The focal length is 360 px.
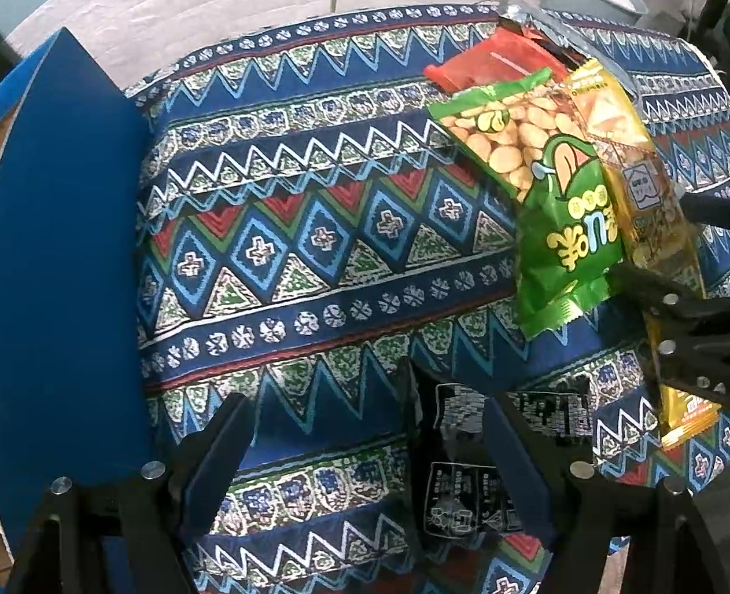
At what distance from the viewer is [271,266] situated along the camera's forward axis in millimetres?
172

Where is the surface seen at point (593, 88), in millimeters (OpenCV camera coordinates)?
(126, -116, 141)

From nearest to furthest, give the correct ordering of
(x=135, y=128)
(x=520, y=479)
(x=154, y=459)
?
(x=520, y=479)
(x=154, y=459)
(x=135, y=128)

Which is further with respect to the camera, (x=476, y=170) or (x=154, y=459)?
(x=476, y=170)

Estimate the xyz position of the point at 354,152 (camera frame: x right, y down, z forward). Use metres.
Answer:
(-0.006, -0.084, 0.195)

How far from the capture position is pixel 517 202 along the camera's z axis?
0.154 m

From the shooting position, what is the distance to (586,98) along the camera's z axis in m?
0.143

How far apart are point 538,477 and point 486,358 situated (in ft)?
0.346

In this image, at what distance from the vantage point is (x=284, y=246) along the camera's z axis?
17.5 cm

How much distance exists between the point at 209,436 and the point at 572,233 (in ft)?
0.528

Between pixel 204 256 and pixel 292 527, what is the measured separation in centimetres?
14.0

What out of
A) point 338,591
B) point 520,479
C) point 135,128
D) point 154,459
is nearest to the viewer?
point 520,479

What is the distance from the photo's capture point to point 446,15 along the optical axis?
0.676ft

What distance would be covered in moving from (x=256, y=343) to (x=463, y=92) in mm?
162

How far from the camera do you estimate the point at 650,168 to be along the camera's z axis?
0.433 ft

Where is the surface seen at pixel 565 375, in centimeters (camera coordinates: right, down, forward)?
(10.9, 4.2, 16.8)

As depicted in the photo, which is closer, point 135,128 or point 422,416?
point 422,416

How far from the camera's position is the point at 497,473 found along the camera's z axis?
0.384ft

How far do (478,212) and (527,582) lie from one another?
0.674 feet

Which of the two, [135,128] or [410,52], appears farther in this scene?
[410,52]

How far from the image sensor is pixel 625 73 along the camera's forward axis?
0.189 metres

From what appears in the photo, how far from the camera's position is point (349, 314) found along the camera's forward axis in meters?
0.172

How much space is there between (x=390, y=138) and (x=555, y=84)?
0.104 m
